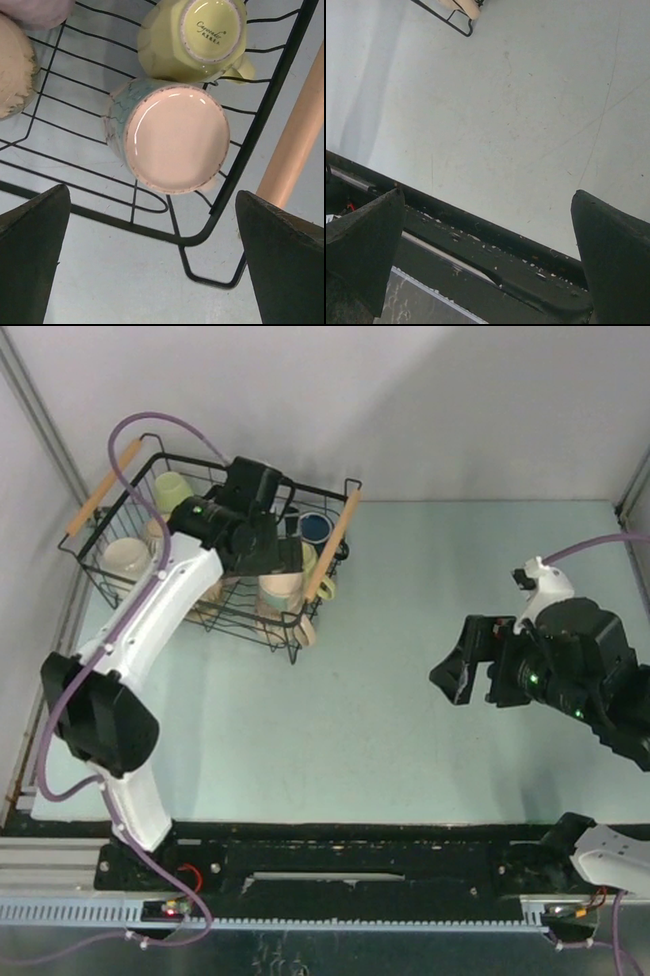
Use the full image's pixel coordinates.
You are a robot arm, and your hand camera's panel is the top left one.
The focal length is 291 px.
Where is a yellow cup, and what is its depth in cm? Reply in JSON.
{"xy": [197, 37], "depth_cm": 20.9}
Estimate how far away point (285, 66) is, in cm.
20.8
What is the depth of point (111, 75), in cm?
33.6
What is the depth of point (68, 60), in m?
0.330
